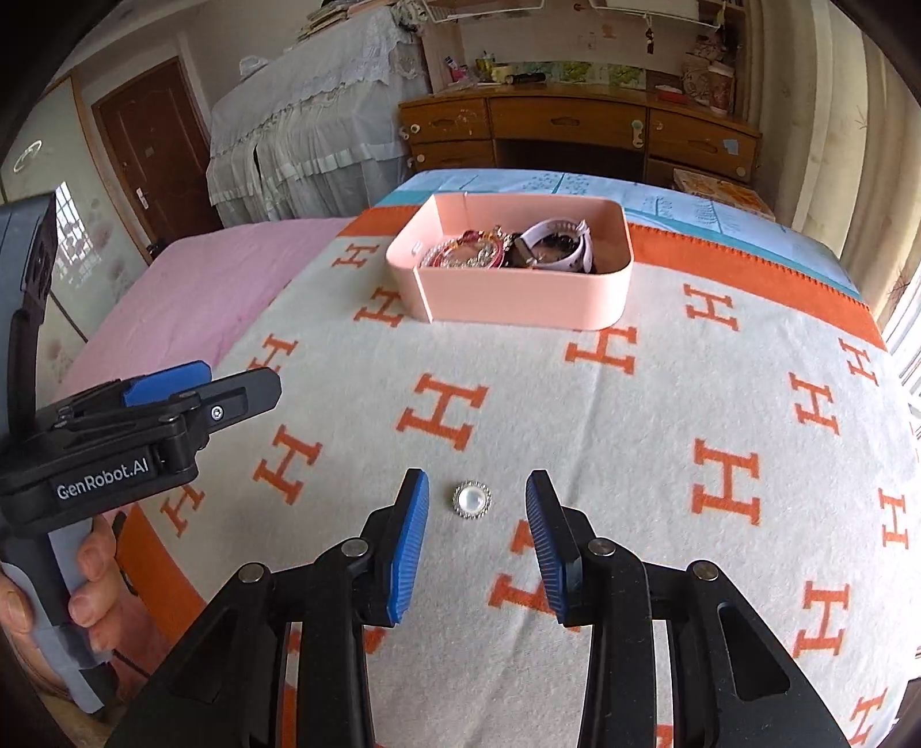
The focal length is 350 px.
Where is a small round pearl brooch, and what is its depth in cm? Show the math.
Pixel: (472, 499)
Edges: (452, 500), (491, 500)
Apparent size = 491 - 452 = 39 px
True size ≈ 1.9 cm
Depth = focal length × true size / apparent size = 350 × 1.9 / 39 = 17.1 cm
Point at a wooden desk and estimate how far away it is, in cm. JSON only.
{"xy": [576, 133], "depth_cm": 81.7}
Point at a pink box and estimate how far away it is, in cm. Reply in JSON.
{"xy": [518, 300], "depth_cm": 22.7}
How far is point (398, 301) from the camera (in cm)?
28.4
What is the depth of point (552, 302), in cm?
22.1
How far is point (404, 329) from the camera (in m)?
0.262
